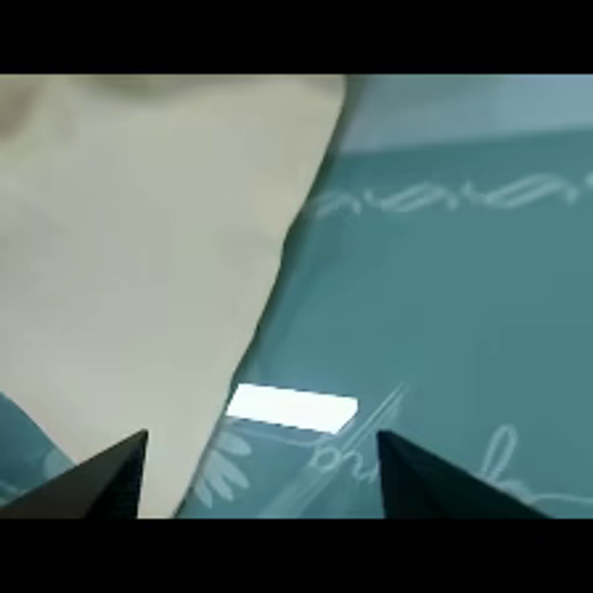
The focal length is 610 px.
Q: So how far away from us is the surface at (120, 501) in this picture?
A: Close to 16.6 cm.
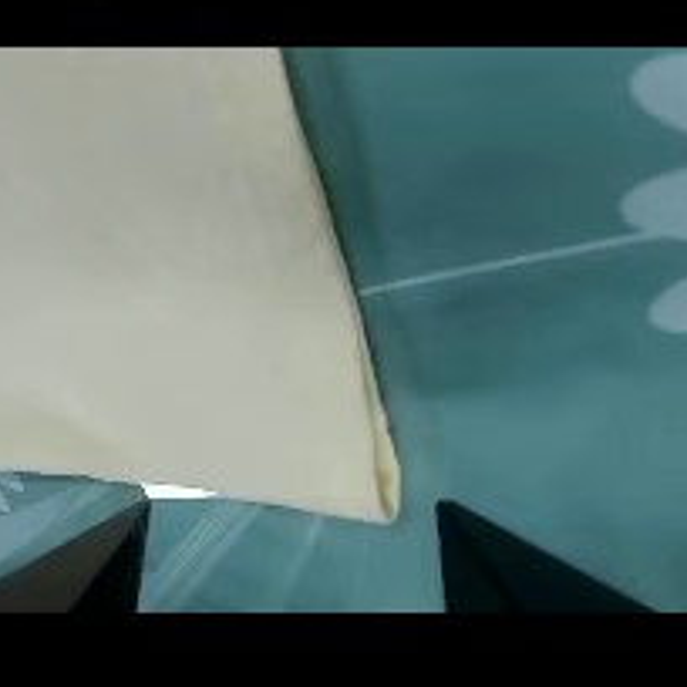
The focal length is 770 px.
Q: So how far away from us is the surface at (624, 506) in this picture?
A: Close to 19.3 cm.
